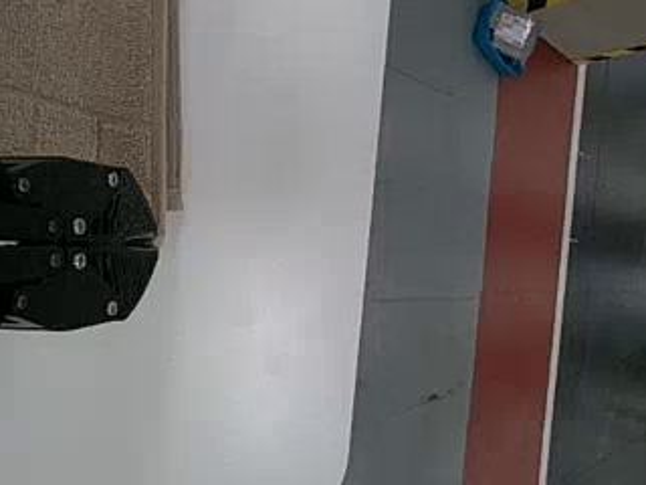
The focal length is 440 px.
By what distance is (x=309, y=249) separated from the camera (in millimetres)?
335

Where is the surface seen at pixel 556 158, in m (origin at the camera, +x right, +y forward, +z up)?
(1.291, 2.478, 0.466)

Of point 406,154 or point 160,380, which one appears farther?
point 406,154

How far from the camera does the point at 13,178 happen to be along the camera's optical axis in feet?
0.410

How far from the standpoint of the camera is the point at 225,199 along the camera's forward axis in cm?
28.7

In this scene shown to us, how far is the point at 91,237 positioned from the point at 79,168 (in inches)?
0.97

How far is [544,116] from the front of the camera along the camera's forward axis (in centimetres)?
234.7

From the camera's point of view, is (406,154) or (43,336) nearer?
(43,336)

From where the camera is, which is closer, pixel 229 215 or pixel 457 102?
pixel 229 215

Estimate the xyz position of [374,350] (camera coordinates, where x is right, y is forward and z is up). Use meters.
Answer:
(0.182, 1.578, -0.386)

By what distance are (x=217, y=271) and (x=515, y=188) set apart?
7.121ft

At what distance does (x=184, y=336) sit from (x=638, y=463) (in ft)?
16.235

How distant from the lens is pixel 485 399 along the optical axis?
2.124 m

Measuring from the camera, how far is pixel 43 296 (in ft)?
0.442

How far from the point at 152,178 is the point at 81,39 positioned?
84 mm

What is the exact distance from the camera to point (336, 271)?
1.156 feet

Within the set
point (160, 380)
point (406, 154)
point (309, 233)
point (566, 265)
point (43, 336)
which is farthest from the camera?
point (566, 265)

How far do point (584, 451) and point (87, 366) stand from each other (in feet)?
12.008

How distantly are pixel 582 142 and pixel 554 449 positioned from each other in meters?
1.866

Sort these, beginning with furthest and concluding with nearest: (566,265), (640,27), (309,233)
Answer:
(566,265), (640,27), (309,233)

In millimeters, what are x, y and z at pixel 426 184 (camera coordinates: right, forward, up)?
(401, 1720, 224)

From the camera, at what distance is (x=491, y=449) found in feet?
7.207

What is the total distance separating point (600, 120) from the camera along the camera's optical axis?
9.423 feet
